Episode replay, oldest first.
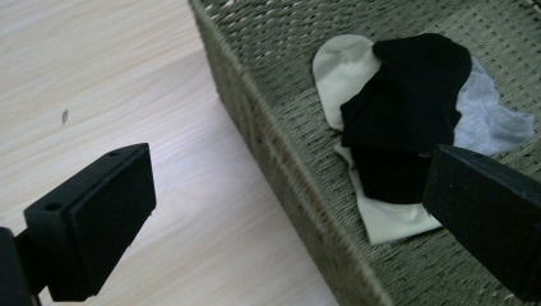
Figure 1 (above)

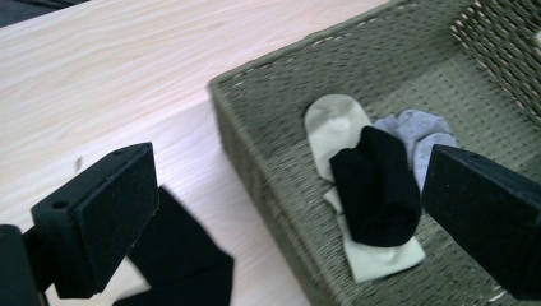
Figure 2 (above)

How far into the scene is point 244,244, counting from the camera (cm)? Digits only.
28.5
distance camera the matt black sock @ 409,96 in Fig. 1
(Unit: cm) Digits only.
21.7
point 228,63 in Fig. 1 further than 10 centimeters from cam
Yes
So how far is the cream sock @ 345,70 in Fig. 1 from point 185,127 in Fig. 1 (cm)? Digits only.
17.3
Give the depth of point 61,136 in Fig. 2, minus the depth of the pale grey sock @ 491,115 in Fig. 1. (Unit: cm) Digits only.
5.4
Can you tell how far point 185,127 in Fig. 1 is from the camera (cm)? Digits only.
27.5
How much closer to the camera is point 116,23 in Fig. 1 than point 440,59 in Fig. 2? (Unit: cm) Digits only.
7.6
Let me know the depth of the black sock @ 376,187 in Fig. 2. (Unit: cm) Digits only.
25.8
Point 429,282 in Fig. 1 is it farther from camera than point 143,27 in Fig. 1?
No
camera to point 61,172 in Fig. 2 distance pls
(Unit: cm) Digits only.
29.2
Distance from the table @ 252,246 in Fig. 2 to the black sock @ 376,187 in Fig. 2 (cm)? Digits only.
13.7
